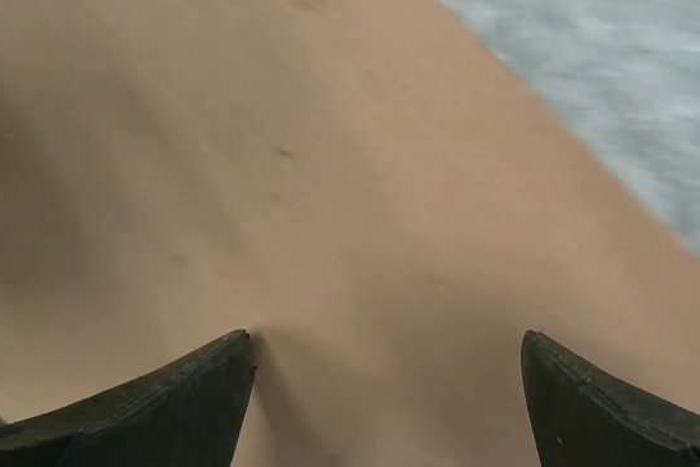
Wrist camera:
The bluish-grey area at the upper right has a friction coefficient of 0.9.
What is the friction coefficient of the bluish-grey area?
Its friction coefficient is 0.9.
distance left right from fingers to the spot @ (367, 169)? Tell me briefly.
Maybe 0.3 inches left.
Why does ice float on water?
Ice floats because it is less dense than liquid water.
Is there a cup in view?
No, there is no cup in view.
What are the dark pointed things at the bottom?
gripper fingers
Advance the TCP 4.8 inches along its approach direction: would it remain short of the spot @ (367, 169)?
no
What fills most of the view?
A smooth tan surface with a few small dark marks fills most of it.
